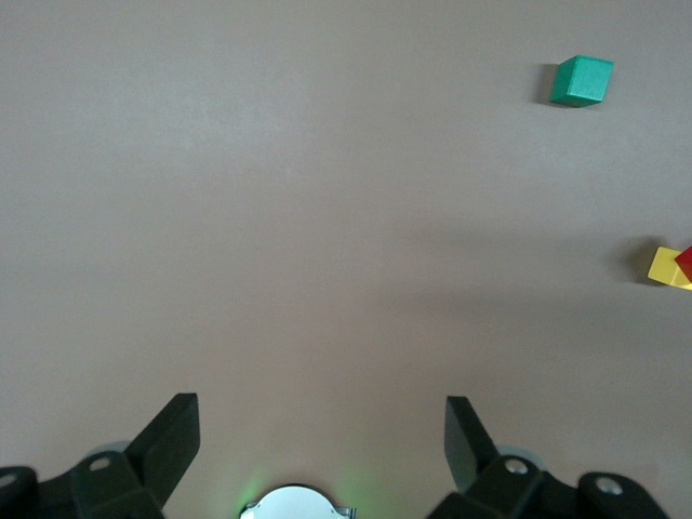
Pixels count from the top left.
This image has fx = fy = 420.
From the viewpoint of this photo, the point at (x=288, y=382) is 671 mm away.
The point at (x=67, y=136) lies at roughly 591 mm from the camera.
The picture puts the point at (x=549, y=351) at a depth of 659 mm.
Straight-line distance, the point at (x=120, y=145) to the point at (x=38, y=53): 155 mm.
